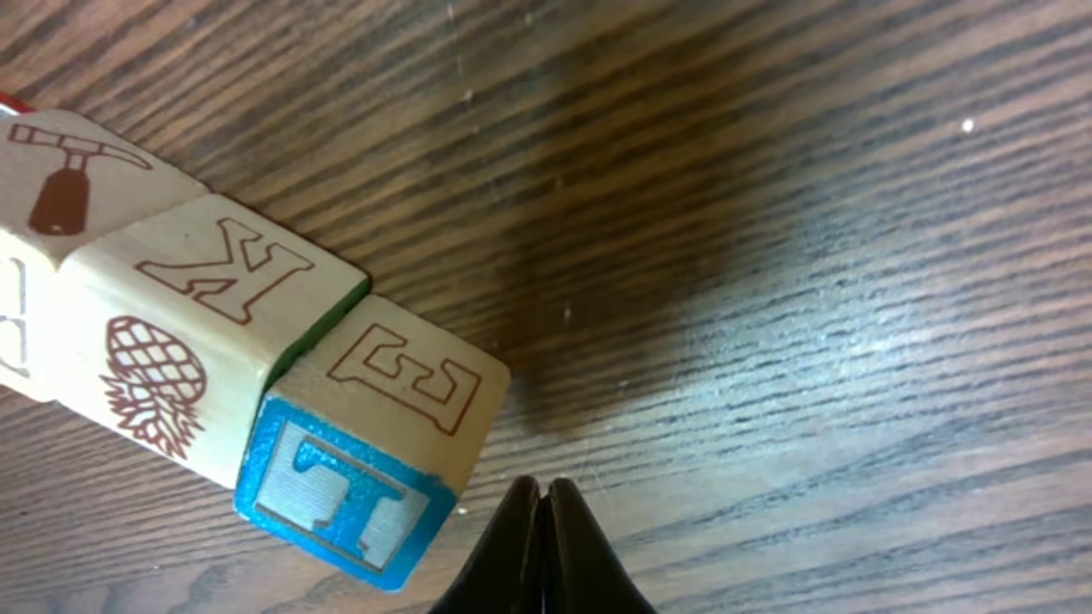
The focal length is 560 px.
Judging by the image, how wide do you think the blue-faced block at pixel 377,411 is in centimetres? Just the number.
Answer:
3.0
